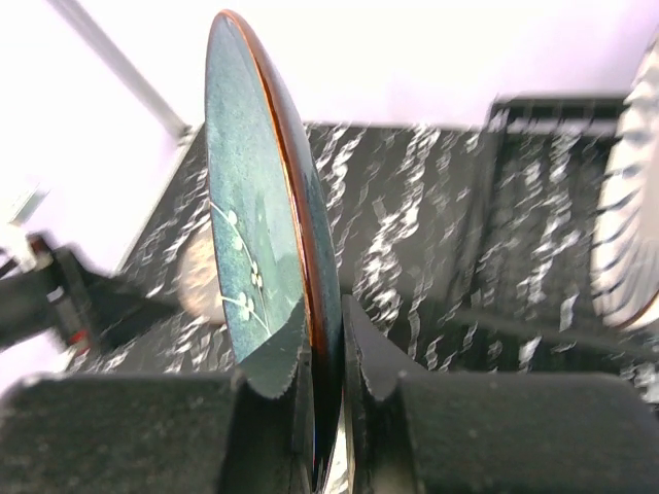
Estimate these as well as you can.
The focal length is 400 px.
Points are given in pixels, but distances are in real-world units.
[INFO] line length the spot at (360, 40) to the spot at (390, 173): 20.7 cm
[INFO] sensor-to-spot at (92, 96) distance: 76.2 cm
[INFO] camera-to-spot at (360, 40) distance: 58.6 cm
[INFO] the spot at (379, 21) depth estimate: 54.8 cm
